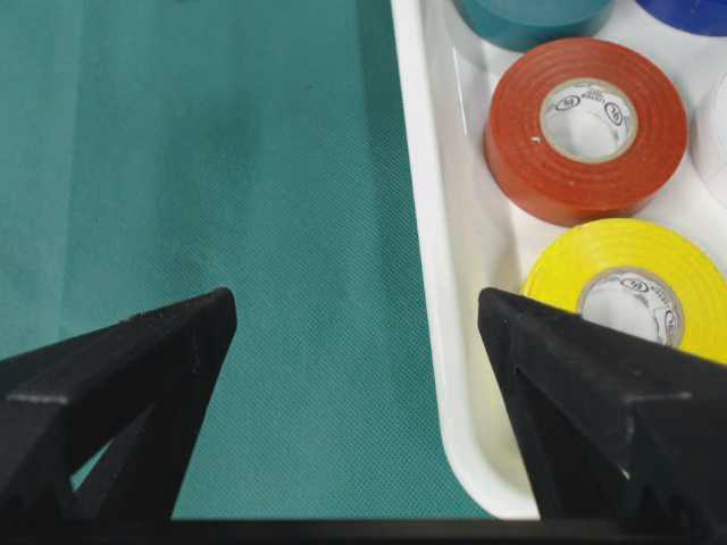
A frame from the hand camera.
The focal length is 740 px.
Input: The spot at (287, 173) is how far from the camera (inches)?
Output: 11.8 inches
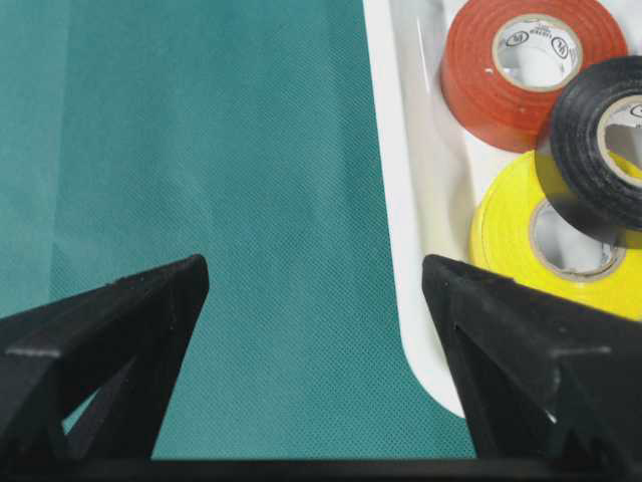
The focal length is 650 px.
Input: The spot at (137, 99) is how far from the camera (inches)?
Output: 11.5 inches
